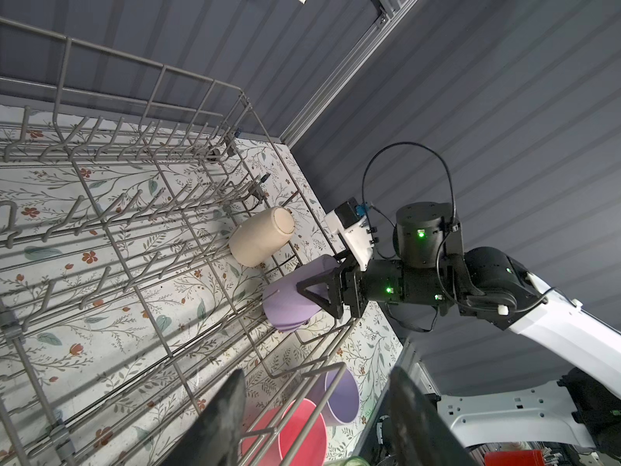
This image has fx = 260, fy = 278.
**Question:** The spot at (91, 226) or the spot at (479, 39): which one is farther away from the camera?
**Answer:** The spot at (479, 39)

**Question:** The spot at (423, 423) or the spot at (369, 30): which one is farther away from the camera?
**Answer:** The spot at (369, 30)

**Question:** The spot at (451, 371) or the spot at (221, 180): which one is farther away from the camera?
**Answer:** The spot at (451, 371)

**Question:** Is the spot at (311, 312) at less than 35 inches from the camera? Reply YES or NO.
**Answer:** YES

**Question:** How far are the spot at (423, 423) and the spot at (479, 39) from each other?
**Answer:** 30.8 inches

